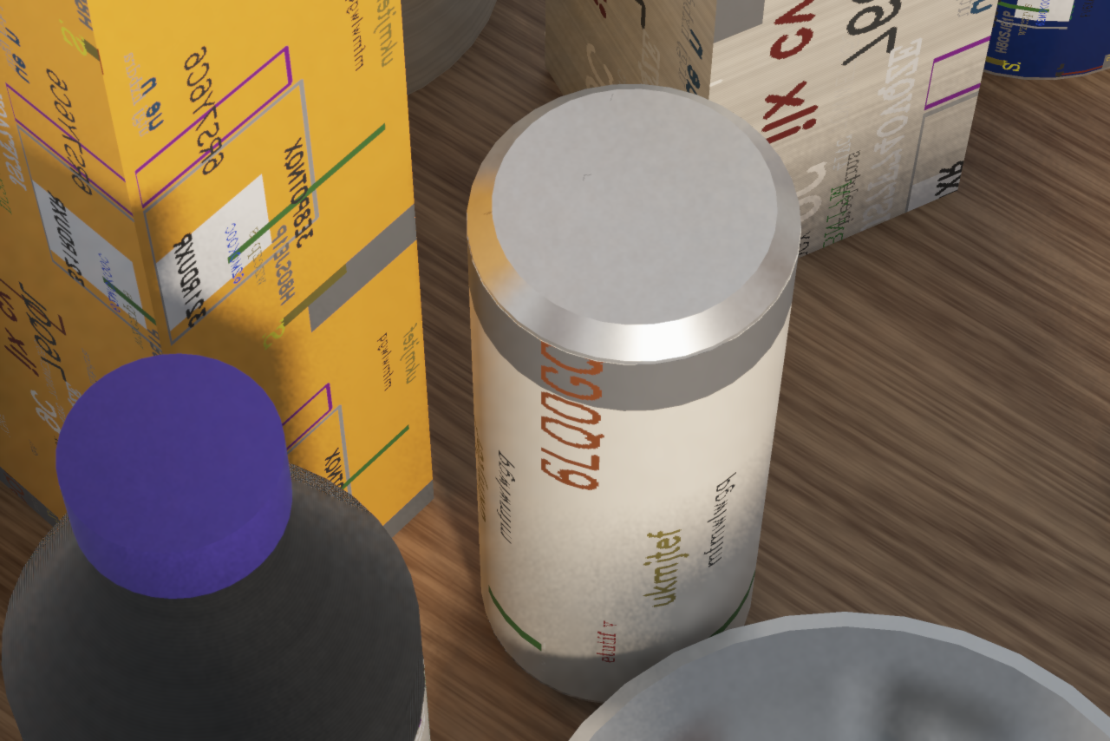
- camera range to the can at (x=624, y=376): 0.452 m
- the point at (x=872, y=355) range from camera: 0.601 m
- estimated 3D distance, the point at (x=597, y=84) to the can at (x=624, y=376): 0.167 m
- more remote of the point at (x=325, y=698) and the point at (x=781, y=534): the point at (x=781, y=534)
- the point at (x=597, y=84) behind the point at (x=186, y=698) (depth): 0.208 m
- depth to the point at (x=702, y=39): 0.535 m
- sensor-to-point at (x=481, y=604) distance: 0.571 m
